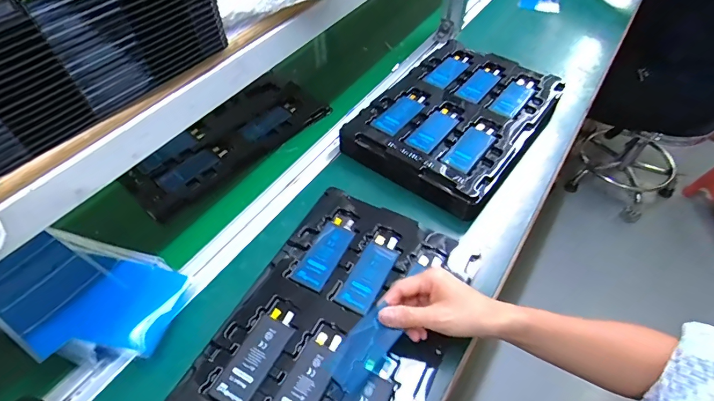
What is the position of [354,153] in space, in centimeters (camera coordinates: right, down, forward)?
(-0.4, -7.2, 61.8)

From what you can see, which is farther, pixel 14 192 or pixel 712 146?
pixel 712 146

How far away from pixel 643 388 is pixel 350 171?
0.432 m

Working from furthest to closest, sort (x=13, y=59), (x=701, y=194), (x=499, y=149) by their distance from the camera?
1. (x=701, y=194)
2. (x=499, y=149)
3. (x=13, y=59)

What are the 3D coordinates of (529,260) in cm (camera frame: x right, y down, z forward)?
(76.3, 26.5, 180.1)

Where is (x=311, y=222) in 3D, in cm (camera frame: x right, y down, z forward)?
(-6.1, 3.0, 54.5)

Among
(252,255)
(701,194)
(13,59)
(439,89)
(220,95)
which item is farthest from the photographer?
(701,194)

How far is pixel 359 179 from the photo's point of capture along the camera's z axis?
615mm

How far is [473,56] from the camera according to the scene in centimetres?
72.3

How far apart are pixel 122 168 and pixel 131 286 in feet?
0.492

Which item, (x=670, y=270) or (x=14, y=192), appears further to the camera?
(x=670, y=270)

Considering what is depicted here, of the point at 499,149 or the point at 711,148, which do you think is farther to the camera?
the point at 711,148

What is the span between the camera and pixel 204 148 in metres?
0.643

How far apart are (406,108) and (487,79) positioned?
161 millimetres

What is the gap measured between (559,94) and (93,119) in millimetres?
661

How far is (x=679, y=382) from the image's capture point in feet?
1.212

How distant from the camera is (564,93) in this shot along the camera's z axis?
0.689 meters

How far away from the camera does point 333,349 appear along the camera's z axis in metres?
0.447

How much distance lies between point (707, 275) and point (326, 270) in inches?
63.64

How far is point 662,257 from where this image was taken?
4.870 feet

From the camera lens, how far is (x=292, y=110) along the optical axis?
2.287 feet

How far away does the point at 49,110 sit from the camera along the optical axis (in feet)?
1.018

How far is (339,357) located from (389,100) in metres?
0.399
